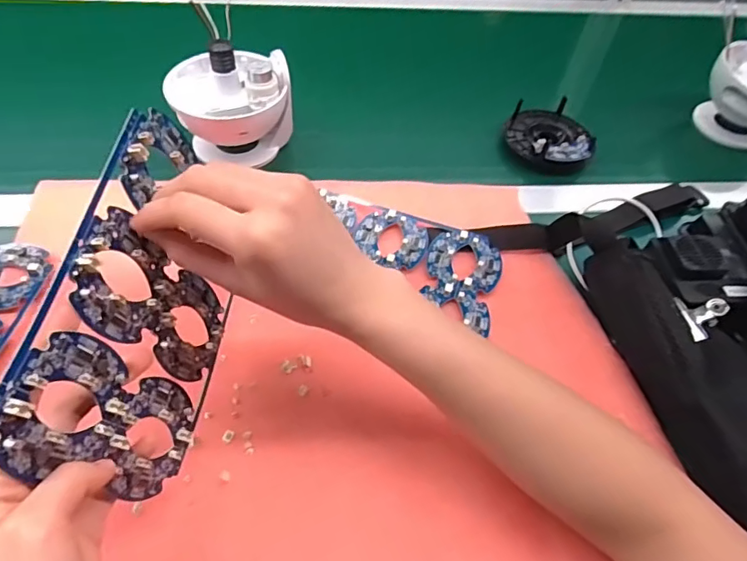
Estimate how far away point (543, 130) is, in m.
0.578
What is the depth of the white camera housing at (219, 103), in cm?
52.7
